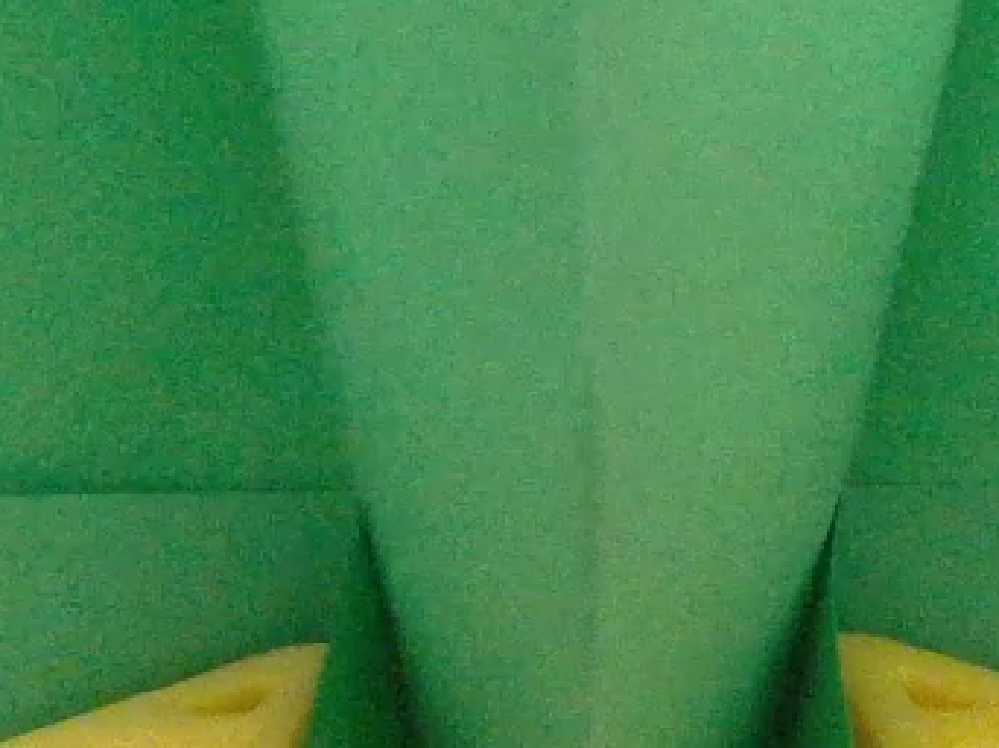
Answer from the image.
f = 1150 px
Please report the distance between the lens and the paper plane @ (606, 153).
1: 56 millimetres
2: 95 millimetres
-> 1: 56 millimetres
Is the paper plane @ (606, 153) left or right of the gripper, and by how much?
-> 1 millimetre right
